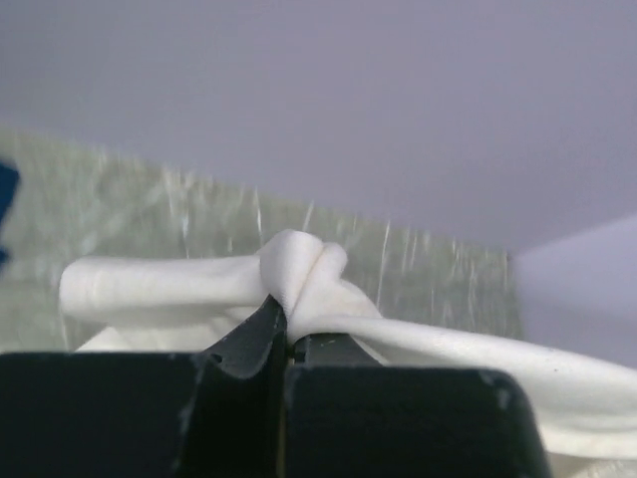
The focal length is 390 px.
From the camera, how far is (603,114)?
42.6 cm

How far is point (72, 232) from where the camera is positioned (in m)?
0.413

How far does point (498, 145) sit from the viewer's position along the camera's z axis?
0.473m

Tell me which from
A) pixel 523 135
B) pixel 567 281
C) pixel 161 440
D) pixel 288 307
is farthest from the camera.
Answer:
pixel 567 281

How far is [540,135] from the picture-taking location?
0.456 meters

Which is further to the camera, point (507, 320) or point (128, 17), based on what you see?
point (507, 320)

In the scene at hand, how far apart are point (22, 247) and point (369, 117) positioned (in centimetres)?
37.9

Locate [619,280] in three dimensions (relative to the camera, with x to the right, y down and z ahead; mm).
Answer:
(520, 72, 673)

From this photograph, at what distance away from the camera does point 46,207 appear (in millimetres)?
408

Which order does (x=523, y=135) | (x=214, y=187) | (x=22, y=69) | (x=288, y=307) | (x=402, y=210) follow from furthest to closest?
(x=402, y=210) → (x=214, y=187) → (x=523, y=135) → (x=22, y=69) → (x=288, y=307)

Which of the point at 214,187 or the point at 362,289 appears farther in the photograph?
the point at 362,289

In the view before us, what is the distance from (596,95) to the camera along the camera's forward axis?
1.307 ft

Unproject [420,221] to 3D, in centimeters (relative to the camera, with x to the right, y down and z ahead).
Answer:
(17.4, -3.0, 66.9)

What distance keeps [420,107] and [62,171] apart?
395 mm

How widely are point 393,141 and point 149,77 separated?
26.8 cm

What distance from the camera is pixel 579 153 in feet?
1.611

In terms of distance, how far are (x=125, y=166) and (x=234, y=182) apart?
136 mm

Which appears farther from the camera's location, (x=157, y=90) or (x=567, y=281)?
(x=567, y=281)

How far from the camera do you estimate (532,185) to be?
1.849ft

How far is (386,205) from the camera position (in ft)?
2.009

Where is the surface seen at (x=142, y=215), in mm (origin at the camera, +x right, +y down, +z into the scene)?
(-206, -28, 458)

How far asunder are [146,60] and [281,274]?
31.0 centimetres

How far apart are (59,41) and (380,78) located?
0.284 metres
